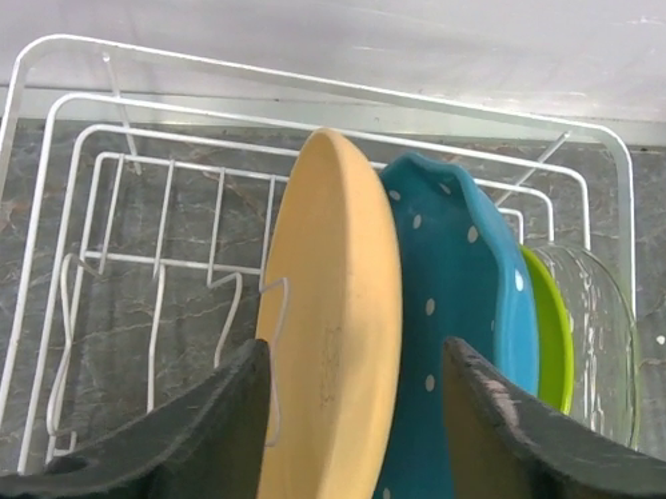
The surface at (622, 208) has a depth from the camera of 311 mm.
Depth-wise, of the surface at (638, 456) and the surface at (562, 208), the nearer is the surface at (638, 456).
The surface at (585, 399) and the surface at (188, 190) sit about 301 mm from each other.
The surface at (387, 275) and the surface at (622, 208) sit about 191 mm from each other.
